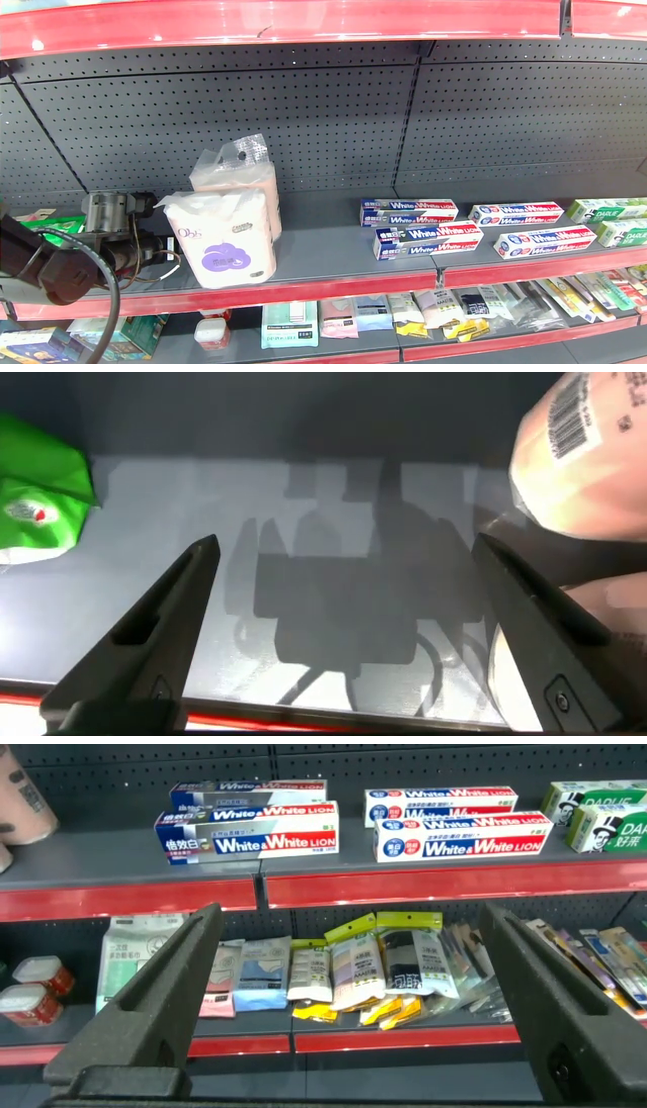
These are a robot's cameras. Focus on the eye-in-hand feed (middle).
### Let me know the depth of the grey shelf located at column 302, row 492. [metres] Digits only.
0.190

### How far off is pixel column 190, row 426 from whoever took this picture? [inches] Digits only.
8.0

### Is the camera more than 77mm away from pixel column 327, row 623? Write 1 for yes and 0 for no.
1

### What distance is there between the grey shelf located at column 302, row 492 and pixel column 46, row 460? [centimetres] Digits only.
13.9

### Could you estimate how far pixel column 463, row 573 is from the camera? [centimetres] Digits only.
17.6

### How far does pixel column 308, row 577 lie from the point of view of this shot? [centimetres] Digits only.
18.1

